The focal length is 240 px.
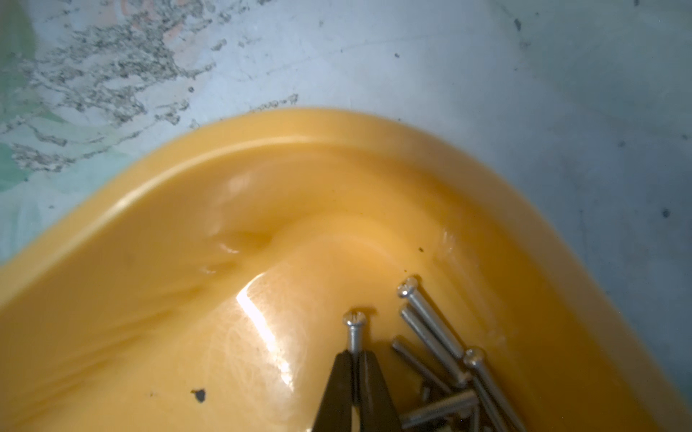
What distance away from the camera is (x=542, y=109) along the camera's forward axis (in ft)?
0.333

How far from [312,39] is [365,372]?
127 millimetres

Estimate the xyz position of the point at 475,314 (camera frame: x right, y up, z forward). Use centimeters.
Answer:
(4.7, -3.1, 9.1)

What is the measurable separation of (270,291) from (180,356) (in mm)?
45

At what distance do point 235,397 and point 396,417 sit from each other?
2.71 inches

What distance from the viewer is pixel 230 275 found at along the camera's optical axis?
0.322 ft

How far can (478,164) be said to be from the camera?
102 mm

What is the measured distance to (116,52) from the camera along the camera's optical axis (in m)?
0.111

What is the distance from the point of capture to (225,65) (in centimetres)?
10.9

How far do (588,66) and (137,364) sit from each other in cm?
21.8

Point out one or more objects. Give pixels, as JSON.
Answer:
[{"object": "storage box", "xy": [262, 127]}]

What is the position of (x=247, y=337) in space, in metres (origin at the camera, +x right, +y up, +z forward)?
(-0.041, -0.043, 0.098)

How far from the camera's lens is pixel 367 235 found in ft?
0.312

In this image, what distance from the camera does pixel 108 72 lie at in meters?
0.111

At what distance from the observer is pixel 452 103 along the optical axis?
10.3cm
